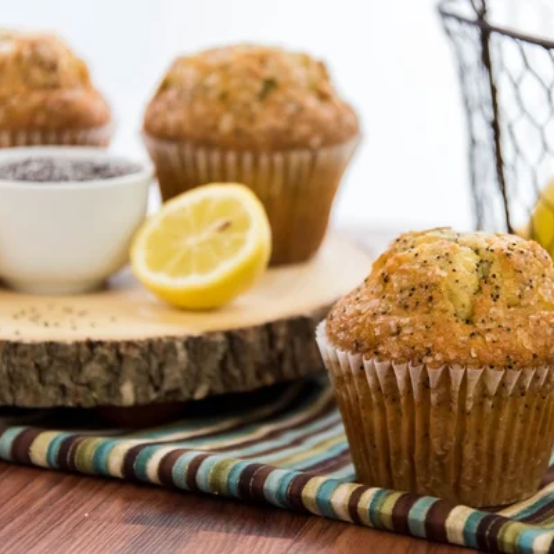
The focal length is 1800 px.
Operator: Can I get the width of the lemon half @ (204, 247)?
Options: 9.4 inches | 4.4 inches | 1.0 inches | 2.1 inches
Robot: 2.1 inches
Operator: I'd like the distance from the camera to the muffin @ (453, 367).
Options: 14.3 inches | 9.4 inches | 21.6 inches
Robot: 21.6 inches
